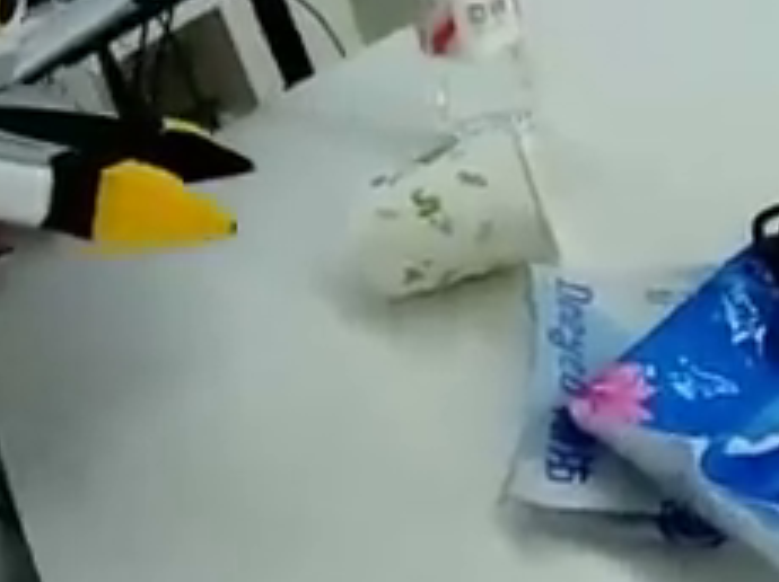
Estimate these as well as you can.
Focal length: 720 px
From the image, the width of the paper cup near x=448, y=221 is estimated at 7.3 cm.
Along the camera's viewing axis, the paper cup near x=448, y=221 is 28.1 cm out.
